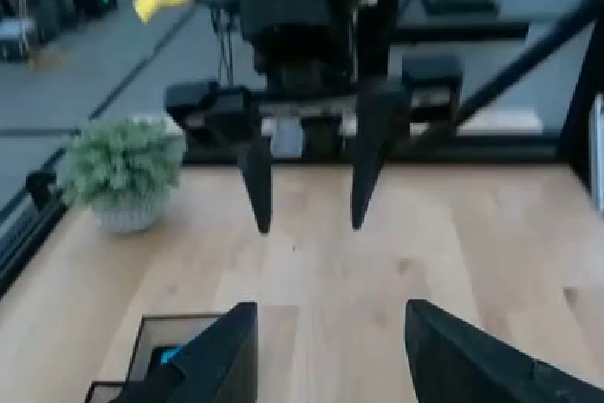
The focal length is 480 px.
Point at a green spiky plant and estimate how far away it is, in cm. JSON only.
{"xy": [123, 157], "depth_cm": 56.3}
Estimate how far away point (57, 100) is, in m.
3.257
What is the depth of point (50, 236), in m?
0.640
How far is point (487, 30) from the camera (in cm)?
104.1
